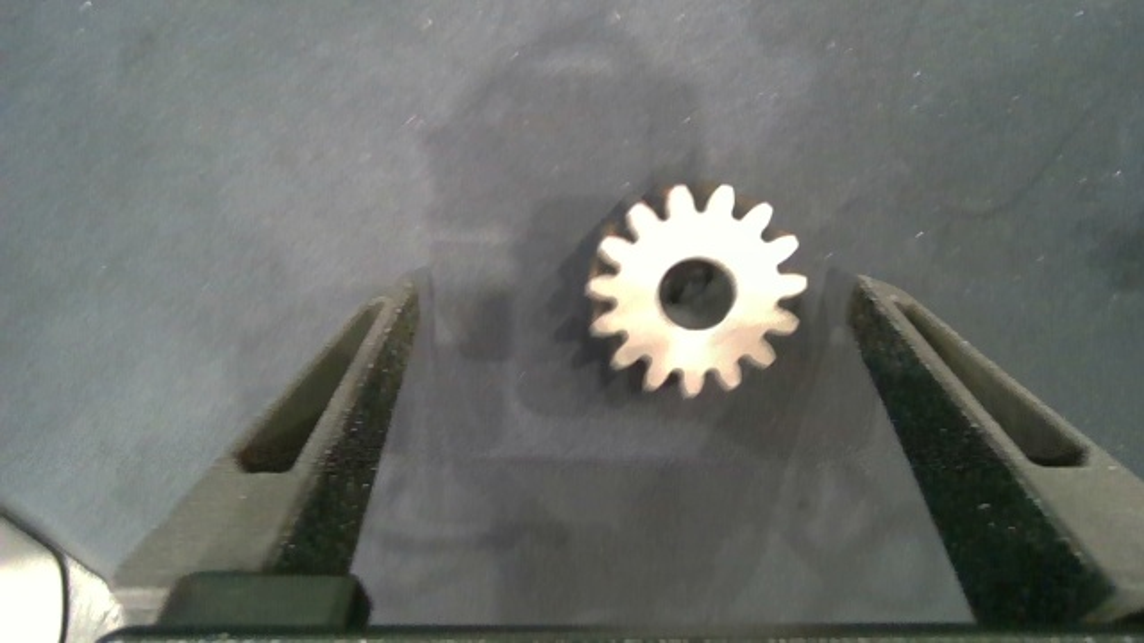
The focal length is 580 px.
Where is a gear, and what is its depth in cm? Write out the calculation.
Pixel: (712, 238)
Endpoints: (587, 291), (803, 291)
Apparent size = 803 - 587 = 216 px
Physical size ≈ 4.2 cm
Depth = focal length × physical size / apparent size = 580 × 4.2 / 216 = 11.3 cm
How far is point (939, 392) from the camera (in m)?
0.091
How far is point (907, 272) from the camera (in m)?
0.134
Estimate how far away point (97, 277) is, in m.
0.138
